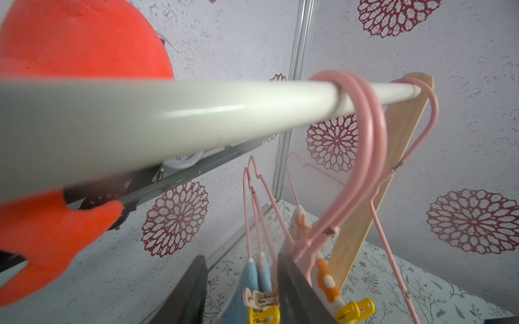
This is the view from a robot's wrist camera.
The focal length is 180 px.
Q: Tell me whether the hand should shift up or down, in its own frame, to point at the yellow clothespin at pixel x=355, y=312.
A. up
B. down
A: B
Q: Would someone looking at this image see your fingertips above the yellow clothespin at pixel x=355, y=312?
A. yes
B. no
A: A
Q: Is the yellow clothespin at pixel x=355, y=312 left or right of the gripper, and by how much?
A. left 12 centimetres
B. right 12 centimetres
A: B
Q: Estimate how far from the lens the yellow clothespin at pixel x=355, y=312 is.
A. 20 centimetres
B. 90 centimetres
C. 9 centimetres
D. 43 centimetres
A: A
